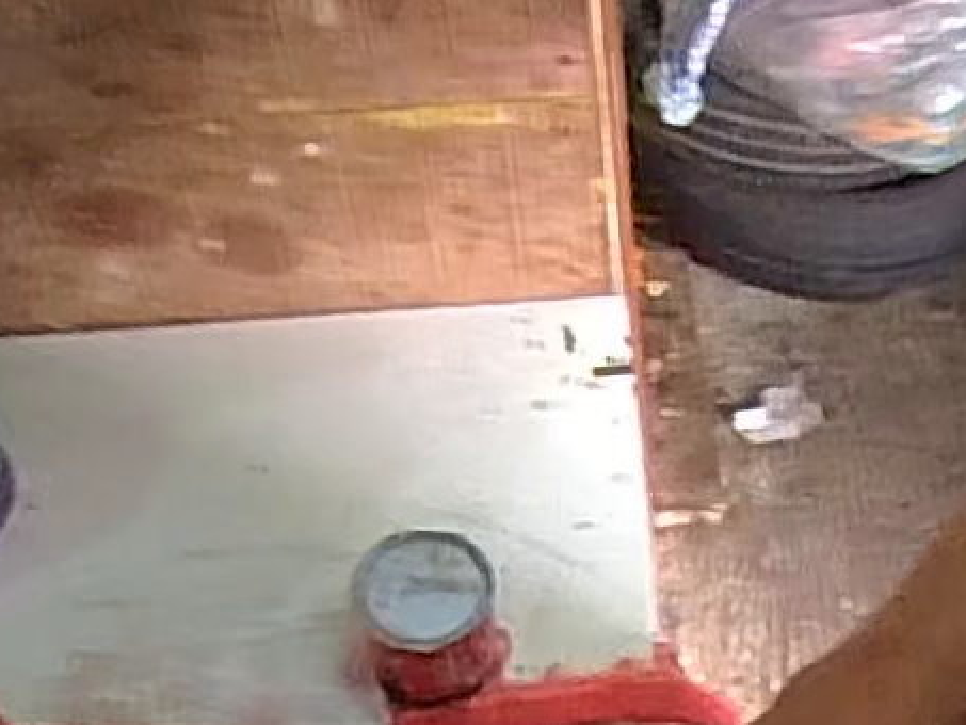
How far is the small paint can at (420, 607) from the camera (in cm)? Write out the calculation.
Endpoints: (429, 528), (429, 707)
Real size ~ 9.7 cm
Apparent size = 707 - 528 = 179 px
Focal length ~ 1350 px
Distance from the camera = focal length * real size / apparent size = 1350 * 9.7 / 179 = 73.2 cm
